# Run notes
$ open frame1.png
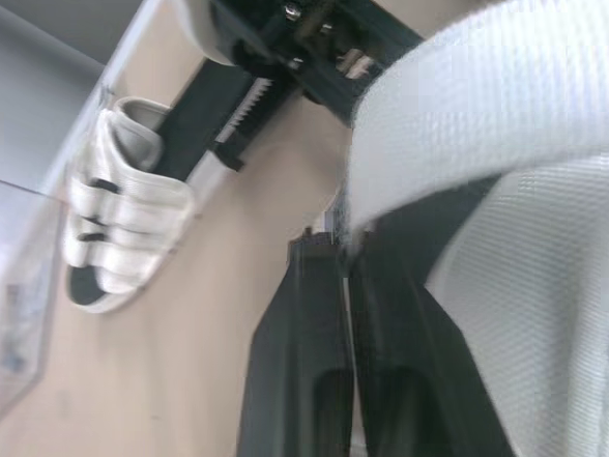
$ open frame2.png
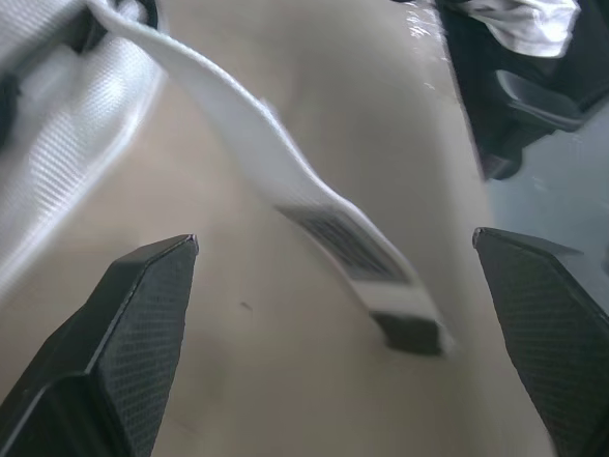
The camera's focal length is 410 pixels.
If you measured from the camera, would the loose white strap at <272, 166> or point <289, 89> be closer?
The loose white strap at <272, 166>

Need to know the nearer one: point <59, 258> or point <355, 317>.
Point <59, 258>

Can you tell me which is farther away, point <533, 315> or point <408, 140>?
Point <408, 140>

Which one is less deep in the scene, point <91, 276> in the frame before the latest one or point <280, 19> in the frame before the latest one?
Point <280, 19> in the frame before the latest one

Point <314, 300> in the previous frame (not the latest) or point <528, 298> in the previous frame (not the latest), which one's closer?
Point <314, 300> in the previous frame (not the latest)

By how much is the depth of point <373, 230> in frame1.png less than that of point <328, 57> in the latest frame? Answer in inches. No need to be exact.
7 inches

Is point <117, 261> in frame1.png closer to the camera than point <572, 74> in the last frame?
Yes

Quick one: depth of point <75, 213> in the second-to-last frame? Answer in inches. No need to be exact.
11 inches

